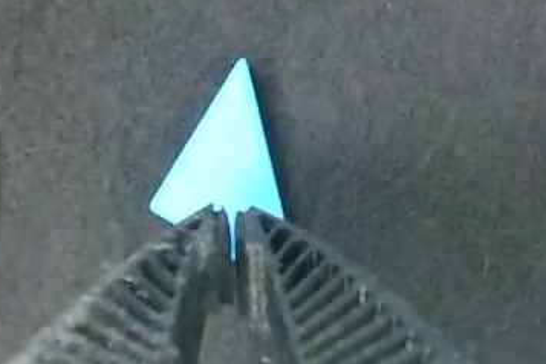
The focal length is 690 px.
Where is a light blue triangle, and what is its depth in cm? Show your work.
Location: (222, 161)
Edges: (193, 132), (278, 184)
Apparent span = √((278 - 193)² + (184 - 132)²) = 100 px
True span ≈ 2.0 cm
Distance = focal length · true span / apparent span = 690 · 2.0 / 100 = 13.8 cm
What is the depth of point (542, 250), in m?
0.149
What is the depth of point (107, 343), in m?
0.093
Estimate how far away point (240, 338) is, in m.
0.144
